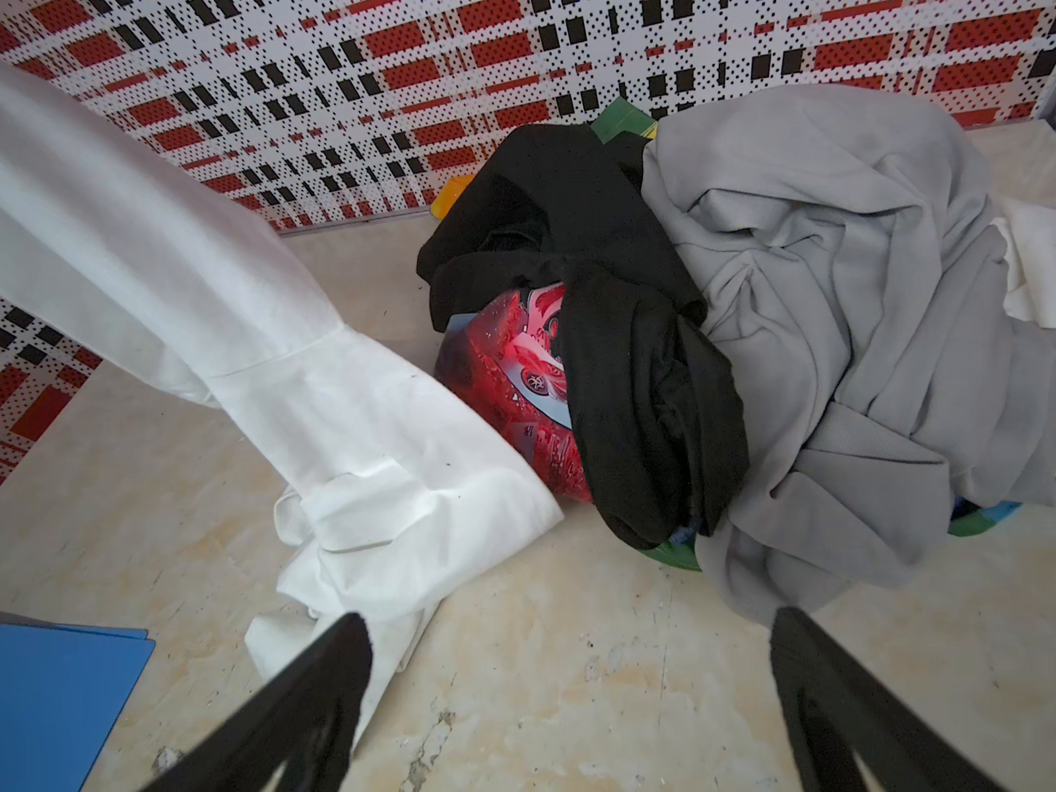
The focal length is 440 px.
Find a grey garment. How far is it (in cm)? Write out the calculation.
Location: (816, 196)
Opposite edges: (828, 86), (903, 582)
Size in pixels = √((903 - 828)² + (582 - 86)²) = 502 px
Real size ≈ 24.1 cm
Distance from the camera = focal length · real size / size in pixels = 440 · 24.1 / 502 = 21.1 cm
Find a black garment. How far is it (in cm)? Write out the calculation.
Location: (552, 218)
Opposite edges: (504, 141), (657, 544)
Size in pixels = √((657 - 504)² + (544 - 141)²) = 431 px
Real size ≈ 27.8 cm
Distance from the camera = focal length · real size / size in pixels = 440 · 27.8 / 431 = 28.4 cm
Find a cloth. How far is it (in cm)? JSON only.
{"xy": [86, 229], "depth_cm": 16.6}
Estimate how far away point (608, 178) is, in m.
0.299
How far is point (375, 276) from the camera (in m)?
0.549
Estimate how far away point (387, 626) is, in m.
0.294
